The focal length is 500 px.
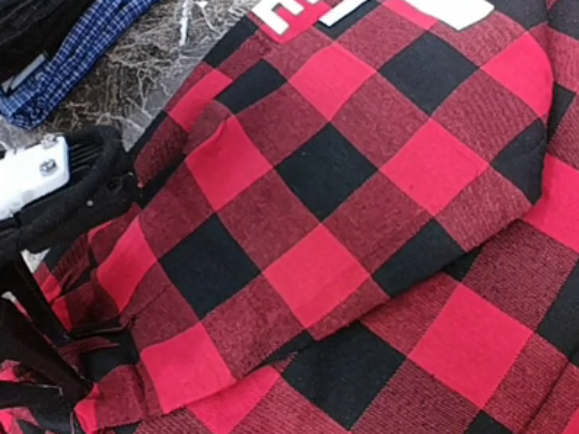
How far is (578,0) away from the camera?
25.0cm

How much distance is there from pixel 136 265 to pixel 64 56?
0.659ft

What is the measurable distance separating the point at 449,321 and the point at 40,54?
0.343m

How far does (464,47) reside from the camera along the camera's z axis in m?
0.231

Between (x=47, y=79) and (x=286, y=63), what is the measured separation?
19.8 cm

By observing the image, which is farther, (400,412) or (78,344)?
(78,344)

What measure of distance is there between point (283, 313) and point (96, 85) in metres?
0.239

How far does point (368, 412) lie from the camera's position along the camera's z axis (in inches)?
7.70

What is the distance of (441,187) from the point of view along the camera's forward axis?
0.213 metres

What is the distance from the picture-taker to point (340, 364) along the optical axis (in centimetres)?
20.7

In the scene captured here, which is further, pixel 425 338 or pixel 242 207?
pixel 242 207

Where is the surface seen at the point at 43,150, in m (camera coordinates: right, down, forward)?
(-0.096, -0.027, 0.178)

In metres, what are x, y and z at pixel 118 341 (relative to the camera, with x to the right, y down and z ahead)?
(-0.087, 0.061, 0.237)

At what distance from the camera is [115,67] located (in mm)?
347

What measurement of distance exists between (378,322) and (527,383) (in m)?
0.070

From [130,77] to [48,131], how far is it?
0.248ft

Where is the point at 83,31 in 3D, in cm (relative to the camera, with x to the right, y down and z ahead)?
(-15.8, -14.3, 34.4)

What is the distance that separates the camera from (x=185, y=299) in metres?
0.231

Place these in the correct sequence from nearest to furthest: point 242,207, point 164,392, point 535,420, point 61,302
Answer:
point 535,420
point 164,392
point 242,207
point 61,302

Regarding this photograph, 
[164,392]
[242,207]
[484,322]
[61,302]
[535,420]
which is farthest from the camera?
[61,302]

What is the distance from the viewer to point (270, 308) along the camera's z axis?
0.218 m

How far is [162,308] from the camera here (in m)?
0.233
